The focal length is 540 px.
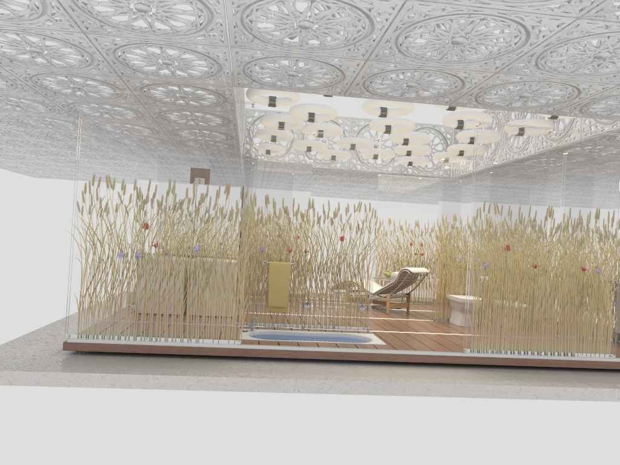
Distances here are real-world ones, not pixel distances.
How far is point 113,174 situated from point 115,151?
0.24 meters

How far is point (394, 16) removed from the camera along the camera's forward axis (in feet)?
12.6

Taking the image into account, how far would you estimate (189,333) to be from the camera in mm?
5667

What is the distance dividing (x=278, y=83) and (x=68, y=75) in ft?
7.49

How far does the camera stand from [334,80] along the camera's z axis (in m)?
5.42

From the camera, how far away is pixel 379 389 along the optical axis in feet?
17.1

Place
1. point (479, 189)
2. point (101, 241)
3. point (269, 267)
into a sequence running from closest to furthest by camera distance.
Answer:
point (101, 241), point (479, 189), point (269, 267)

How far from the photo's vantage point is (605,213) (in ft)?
20.3

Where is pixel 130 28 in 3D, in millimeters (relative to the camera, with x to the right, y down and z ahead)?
(-1453, -1654, 4345)

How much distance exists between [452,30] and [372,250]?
3.61 metres

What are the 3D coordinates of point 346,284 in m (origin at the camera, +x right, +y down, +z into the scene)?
(0.49, 0.70, 7.13)

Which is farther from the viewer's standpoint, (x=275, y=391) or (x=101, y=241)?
(x=101, y=241)

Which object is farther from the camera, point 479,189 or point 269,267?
point 269,267

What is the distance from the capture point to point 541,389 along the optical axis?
5.38m

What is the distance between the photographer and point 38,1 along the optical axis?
155 inches

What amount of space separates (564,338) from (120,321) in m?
4.92

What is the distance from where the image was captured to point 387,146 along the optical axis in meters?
12.4

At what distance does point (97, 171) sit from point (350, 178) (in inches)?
124

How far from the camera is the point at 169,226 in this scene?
18.5 feet

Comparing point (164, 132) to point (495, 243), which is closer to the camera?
point (164, 132)

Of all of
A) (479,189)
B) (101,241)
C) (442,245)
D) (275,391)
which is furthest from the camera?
(442,245)

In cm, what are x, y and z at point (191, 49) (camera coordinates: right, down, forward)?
(-106, -162, 478)

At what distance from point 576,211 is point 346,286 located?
291 cm
